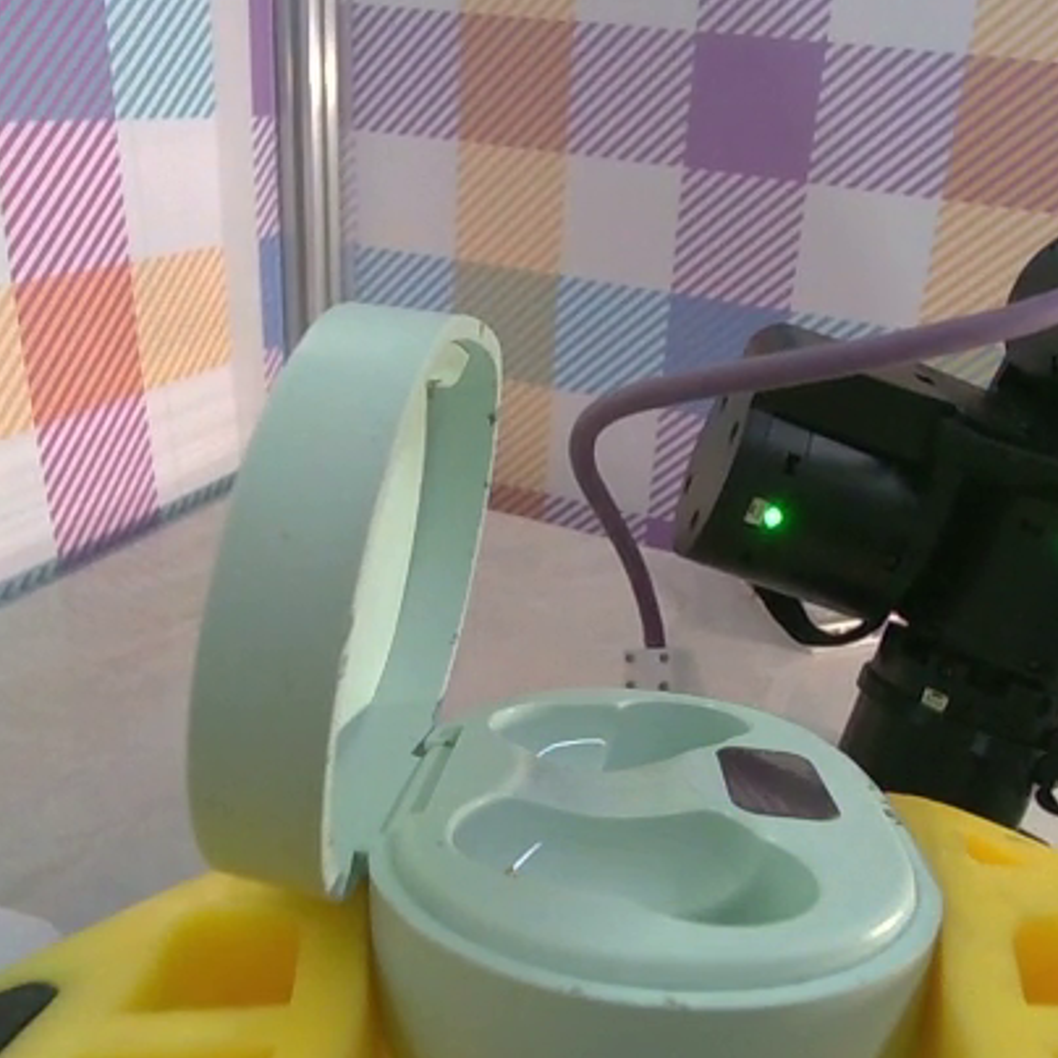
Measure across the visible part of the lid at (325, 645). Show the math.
Actual size ≈ 3.6 cm
Opposite edges: (270, 880), (405, 312)
Size in pixels = √((405 − 270)² + (880 − 312)²) = 584 px
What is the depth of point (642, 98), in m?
0.707
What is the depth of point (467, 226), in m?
0.782
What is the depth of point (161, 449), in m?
0.721
